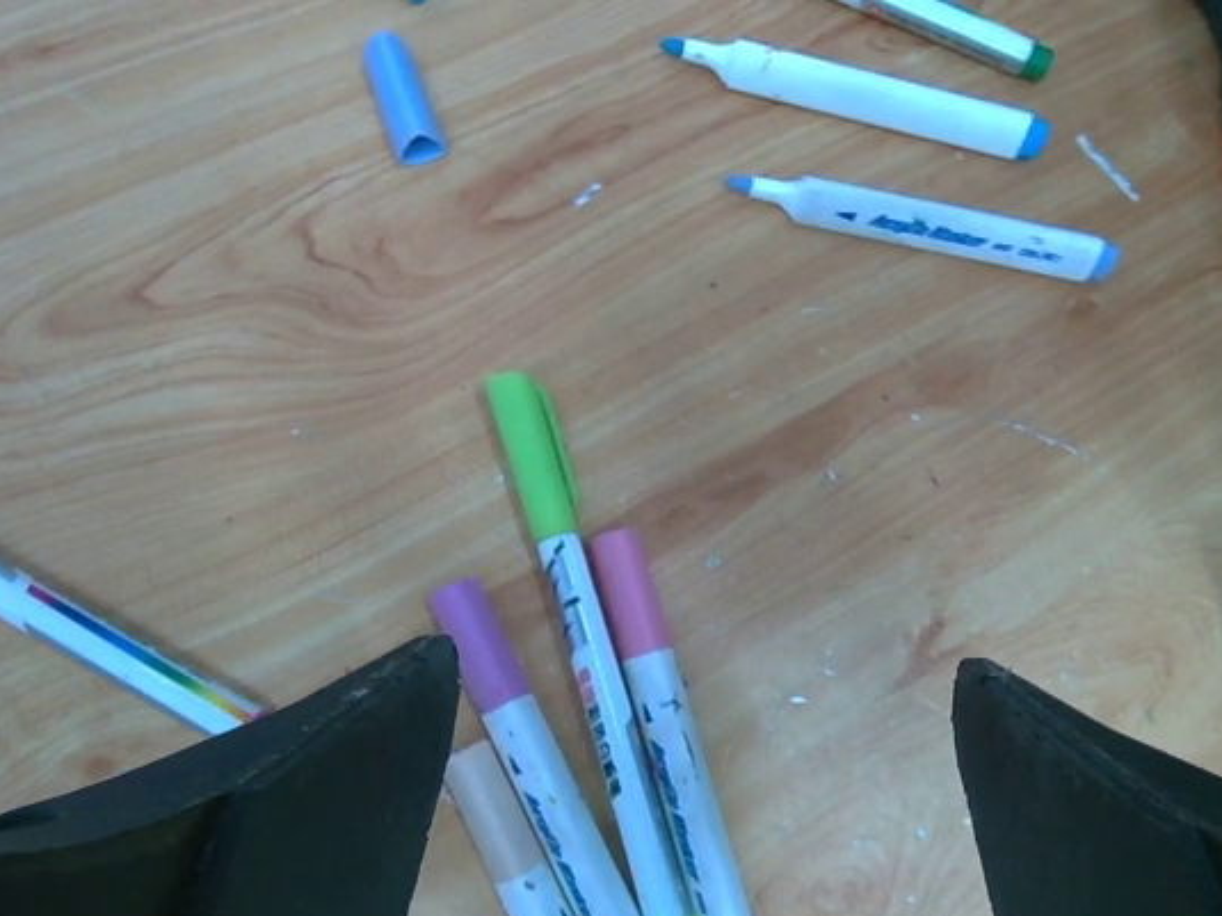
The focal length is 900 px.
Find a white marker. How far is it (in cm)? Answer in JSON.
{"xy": [821, 204], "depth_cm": 23.8}
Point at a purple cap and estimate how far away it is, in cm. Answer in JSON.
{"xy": [460, 606], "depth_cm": 20.3}
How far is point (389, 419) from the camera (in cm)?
21.7
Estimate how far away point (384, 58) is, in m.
0.222
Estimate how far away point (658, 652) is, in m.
0.209
